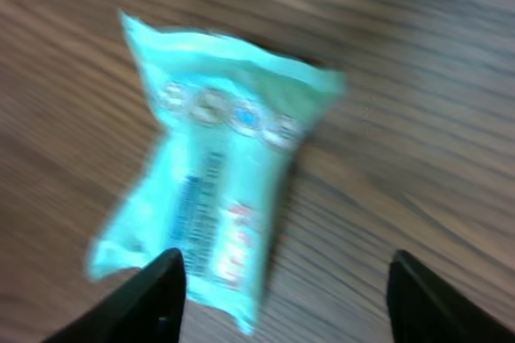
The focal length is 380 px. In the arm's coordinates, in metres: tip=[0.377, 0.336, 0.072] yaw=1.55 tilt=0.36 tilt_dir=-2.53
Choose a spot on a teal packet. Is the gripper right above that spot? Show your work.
Teal packet: pixel (240, 99)
Going straight down, the gripper lands at: (322, 186)
Error right in the image ~ -0.028 m
Error up in the image ~ 0.039 m
Image right, in the arm's axes = (cos(yaw), sin(yaw)) = (cos(1.55), sin(1.55)) = (0.021, 1.000)
Image up, in the arm's axes = (-sin(yaw), cos(yaw)) = (-1.000, 0.021)
Move = error right * image right + error up * image up = -0.028 * (0.021, 1.000) + 0.039 * (-1.000, 0.021) = (-0.040, -0.027) m
Goal = tip + move = (0.377, 0.336) + (-0.040, -0.027) = (0.337, 0.309) m
Distance to move = sqrt((-0.040)**2 + (-0.027)**2) = 0.048 m
Lined up (within 0.02 m)? 0.048 >= 0.02, so no
